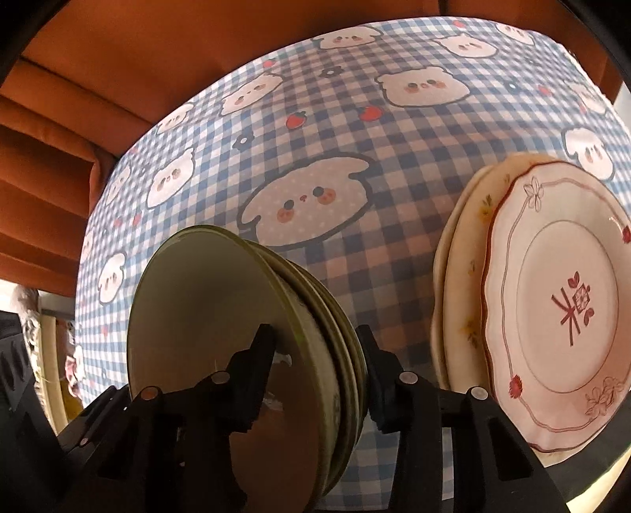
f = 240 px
Query: The point at (x=473, y=353) is how far from the checked tablecloth at (x=355, y=158) in meters? No need to be exact.
Result: 0.17m.
Query: Depth check: is the checked tablecloth at (x=355, y=158) in front of the point at (x=372, y=310) from the camera's point of view? Reply YES or NO.
Result: NO.
Query: Estimate the camera's range to the point at (x=452, y=333). (Unit: meters) No need to be exact.
Result: 0.10m.
Query: distance camera the point at (x=216, y=382)
(Unit: meters) No need to be exact.
Result: 0.07m.
Query: Find the depth of the point at (x=325, y=167). (Unit: meters) No need to be exact.
Result: 0.19m.
Query: Find the real distance, not the image one, between the point at (x=305, y=214) and the point at (x=325, y=167). (Unit: meters) No need to be exact.
Result: 0.05m.
